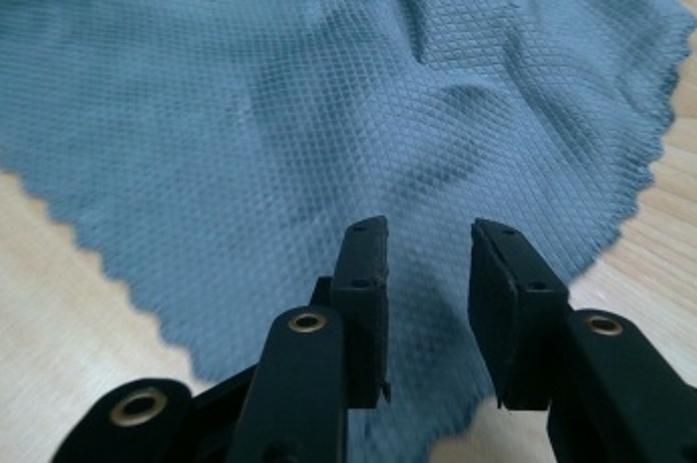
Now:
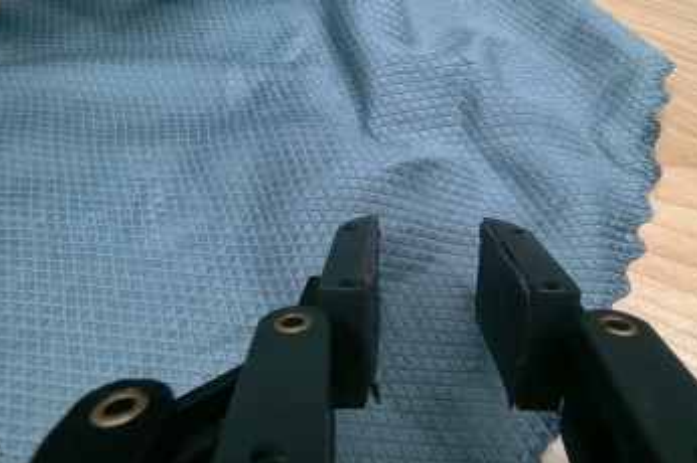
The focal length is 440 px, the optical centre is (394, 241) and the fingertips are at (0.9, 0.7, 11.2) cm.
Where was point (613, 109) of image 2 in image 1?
[638, 61]
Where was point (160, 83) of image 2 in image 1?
[247, 8]
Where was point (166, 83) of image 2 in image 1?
[253, 8]
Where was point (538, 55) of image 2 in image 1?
[575, 9]
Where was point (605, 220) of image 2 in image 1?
[622, 152]
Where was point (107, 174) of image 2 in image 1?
[204, 83]
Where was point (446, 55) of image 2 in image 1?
[495, 0]
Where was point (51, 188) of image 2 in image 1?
[158, 90]
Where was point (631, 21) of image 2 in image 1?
out of view
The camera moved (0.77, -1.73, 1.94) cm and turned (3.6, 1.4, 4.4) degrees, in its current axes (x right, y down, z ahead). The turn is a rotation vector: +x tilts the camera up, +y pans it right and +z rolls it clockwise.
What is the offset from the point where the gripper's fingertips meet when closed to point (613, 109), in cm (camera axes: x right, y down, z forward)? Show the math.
In image 1: (638, 61)
Lens distortion: small
Corrected for the turn = (638, 61) rotated by (-3.6, -1.4, -4.4) degrees = (606, 78)
Disparity in y = 78 - 109 = -31 px
Pixels from centre = 78 - 241 = -163 px
Depth = (focal length × move down - pixels from centre × move ahead) / disparity = (440 × (-1.73) - (-163) × 1.94) / (-31) = (-761.2 - (-316.22)) / (-31) = -444.98 / (-31) = 14.4 cm
Right of the camera = (x - centre x) × depth / focal length = (613 - 394) × 14.4 / 440 = 7.2 cm
Down from the camera = (y - centre y) × depth / focal length = (109 - 241) × 14.4 / 440 = -4.3 cm
From the fingertips = (right, down, depth) - fingertips = (7.2, -4.3, 14.4) - (0.9, 0.7, 11.2) = (6.3, -5.0, 3.2) cm
Between the fingers? no
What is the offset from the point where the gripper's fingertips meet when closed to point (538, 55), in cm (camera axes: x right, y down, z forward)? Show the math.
In image 1: (575, 9)
Lens distortion: small
Corrected for the turn = (575, 9) rotated by (-3.6, -1.4, -4.4) degrees = (541, 33)
Disparity in y = 33 - 55 = -22 px
Pixels from centre = 33 - 241 = -208 px
Depth = (focal length × move down - pixels from centre × move ahead) / disparity = (440 × (-1.73) - (-208) × 1.94) / (-22) = (-761.2 - (-403.52)) / (-22) = -357.68 / (-22) = 16.3 cm
Right of the camera = (x - centre x) × depth / focal length = (538 - 394) × 16.3 / 440 = 5.3 cm
Down from the camera = (y - centre y) × depth / focal length = (55 - 241) × 16.3 / 440 = -6.9 cm
From the fingertips = (right, down, depth) - fingertips = (5.3, -6.9, 16.3) - (0.9, 0.7, 11.2) = (4.4, -7.6, 5.1) cm
Between the fingers? no
